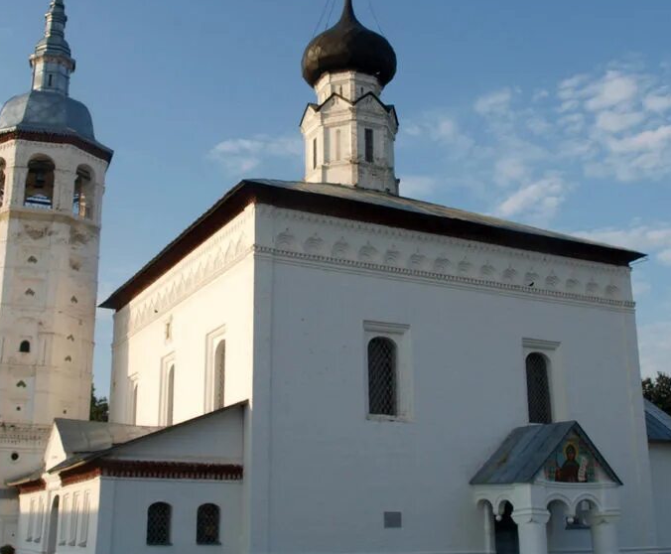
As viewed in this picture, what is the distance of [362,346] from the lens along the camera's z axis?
592 inches

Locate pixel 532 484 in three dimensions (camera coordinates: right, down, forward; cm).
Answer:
(300, 317, 1395)

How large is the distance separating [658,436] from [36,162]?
16052 millimetres

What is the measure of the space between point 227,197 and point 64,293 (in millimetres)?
8528

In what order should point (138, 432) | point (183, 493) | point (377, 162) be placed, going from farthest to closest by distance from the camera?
1. point (377, 162)
2. point (138, 432)
3. point (183, 493)

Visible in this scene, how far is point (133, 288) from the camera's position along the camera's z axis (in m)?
20.9

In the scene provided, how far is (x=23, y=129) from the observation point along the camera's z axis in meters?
22.2

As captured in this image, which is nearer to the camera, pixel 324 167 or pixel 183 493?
pixel 183 493

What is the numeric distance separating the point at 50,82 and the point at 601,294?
15.1 m

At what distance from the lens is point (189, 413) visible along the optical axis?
16961 millimetres

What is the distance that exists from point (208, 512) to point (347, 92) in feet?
34.1

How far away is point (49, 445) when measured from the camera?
58.5ft

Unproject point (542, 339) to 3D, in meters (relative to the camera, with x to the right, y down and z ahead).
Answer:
(3.85, 1.15, 16.92)

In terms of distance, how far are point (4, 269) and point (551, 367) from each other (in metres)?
12.9

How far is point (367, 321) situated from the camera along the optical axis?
1522cm

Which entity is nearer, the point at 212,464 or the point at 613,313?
the point at 212,464

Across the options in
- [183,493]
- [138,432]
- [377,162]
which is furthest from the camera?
[377,162]

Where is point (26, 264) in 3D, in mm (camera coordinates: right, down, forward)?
(-7488, -300, 21616)

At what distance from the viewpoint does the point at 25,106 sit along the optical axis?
74.9ft

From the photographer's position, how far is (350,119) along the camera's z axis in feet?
65.6

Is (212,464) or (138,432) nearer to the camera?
(212,464)

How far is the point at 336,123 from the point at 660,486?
1009 cm

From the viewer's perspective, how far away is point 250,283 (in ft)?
47.2
